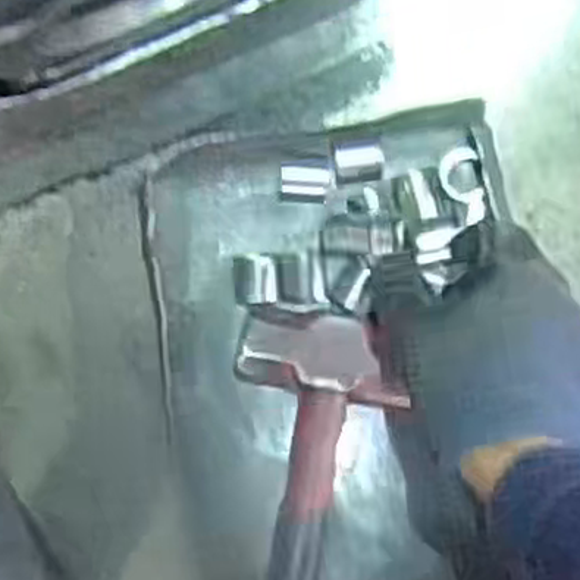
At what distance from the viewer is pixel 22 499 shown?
62.9cm

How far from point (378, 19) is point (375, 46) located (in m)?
0.014

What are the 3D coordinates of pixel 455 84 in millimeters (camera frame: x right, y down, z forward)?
(93, -116, 617)

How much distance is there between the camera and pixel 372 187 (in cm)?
60.7

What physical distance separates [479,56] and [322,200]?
11.9cm

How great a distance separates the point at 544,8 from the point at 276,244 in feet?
0.644

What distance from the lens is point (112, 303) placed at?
0.625m

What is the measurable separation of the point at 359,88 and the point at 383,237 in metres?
0.101

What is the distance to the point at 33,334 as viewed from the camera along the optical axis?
0.630 meters

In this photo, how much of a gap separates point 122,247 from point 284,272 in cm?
9.5

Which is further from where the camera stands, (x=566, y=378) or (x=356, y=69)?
(x=356, y=69)

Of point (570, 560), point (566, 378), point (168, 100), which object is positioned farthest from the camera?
point (168, 100)

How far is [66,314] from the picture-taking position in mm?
628

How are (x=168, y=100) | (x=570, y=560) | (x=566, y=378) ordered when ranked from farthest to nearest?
(x=168, y=100) → (x=566, y=378) → (x=570, y=560)

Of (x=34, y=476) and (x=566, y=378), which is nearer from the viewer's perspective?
(x=566, y=378)

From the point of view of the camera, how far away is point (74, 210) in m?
0.618

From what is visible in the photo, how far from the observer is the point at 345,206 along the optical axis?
611 millimetres

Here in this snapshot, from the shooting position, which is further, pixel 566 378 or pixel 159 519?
pixel 159 519

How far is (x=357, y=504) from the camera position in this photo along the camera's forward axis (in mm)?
609

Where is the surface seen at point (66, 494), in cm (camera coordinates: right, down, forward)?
(-13.0, 11.9, 63.4)

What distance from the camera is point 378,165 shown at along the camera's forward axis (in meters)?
0.601

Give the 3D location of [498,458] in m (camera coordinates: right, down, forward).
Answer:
(0.081, 0.066, 0.431)

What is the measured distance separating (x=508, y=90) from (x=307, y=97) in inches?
4.44
